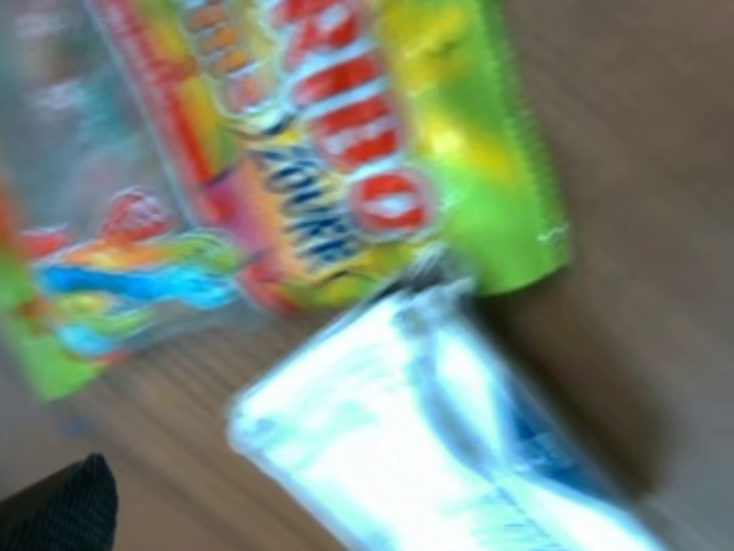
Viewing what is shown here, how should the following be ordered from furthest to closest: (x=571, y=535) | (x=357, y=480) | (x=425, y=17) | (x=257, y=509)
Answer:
1. (x=257, y=509)
2. (x=357, y=480)
3. (x=571, y=535)
4. (x=425, y=17)

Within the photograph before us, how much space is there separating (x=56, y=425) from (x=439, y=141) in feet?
0.646

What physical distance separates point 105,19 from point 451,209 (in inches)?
3.78

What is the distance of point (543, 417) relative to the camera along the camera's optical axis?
0.165 metres

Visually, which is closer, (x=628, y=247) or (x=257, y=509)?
(x=628, y=247)

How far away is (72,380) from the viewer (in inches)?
9.04

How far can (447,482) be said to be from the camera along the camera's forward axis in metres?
0.184

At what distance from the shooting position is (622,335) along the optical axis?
18.1cm

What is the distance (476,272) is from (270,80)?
0.233 feet

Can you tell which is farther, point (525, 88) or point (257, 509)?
point (257, 509)

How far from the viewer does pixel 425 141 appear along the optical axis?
0.531 feet

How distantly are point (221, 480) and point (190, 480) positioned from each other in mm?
13

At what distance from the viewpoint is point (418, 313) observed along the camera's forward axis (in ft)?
0.534

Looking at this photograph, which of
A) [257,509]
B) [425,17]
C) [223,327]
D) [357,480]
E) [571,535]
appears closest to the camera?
[425,17]

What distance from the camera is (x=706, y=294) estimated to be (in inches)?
6.65

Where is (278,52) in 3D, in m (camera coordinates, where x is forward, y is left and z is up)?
(0.161, 0.021, 0.054)

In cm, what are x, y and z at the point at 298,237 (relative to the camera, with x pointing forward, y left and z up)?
(18.0, 1.8, 1.0)

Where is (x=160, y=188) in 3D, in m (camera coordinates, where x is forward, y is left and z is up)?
(0.181, 0.054, 0.023)

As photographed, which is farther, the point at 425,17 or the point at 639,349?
the point at 639,349

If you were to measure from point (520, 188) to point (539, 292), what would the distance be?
0.114ft

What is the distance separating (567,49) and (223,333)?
0.140 meters

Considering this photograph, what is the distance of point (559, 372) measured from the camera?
191 millimetres

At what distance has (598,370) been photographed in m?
0.187
